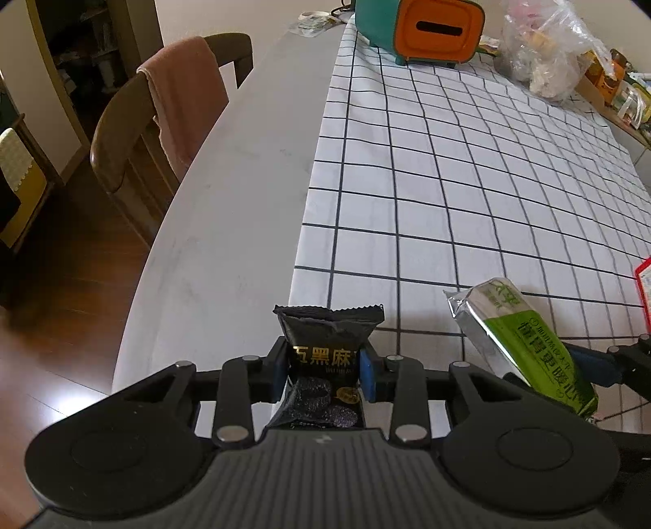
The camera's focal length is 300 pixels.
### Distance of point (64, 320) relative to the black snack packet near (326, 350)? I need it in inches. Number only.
54

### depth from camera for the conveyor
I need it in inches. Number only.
not in the image

